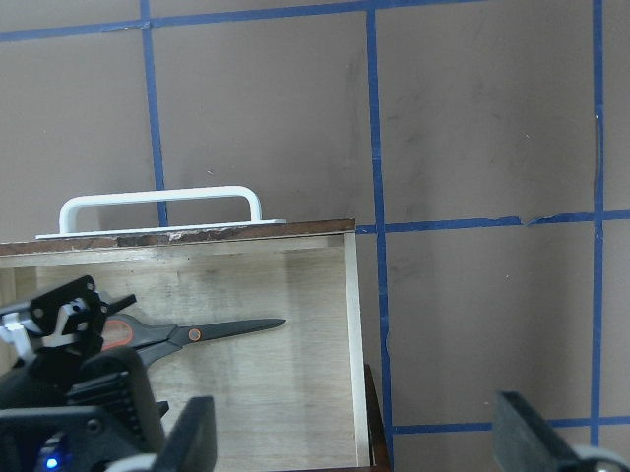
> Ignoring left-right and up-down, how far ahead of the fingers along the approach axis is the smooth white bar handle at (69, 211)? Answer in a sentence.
In the gripper's forward direction, the gap from the tips to the smooth white bar handle at (69, 211) measures 229 mm.
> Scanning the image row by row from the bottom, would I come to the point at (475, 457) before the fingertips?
Yes.
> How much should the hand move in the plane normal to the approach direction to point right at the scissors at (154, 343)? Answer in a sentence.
It's 158 mm left and 60 mm down in the gripper's frame.
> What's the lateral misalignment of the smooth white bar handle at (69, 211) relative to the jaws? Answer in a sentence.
Lining my fingers up with the smooth white bar handle at (69, 211) takes a sideways move of 221 mm left.
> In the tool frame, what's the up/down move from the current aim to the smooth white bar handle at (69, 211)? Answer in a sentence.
Relative to where the jaws point in the wrist view, the smooth white bar handle at (69, 211) is 58 mm up.
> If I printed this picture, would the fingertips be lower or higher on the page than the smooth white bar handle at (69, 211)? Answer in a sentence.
The fingertips are lower in the picture.
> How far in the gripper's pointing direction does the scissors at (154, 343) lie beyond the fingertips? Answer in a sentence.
The forward distance from the fingertips along the tool axis to the scissors at (154, 343) is 242 mm.
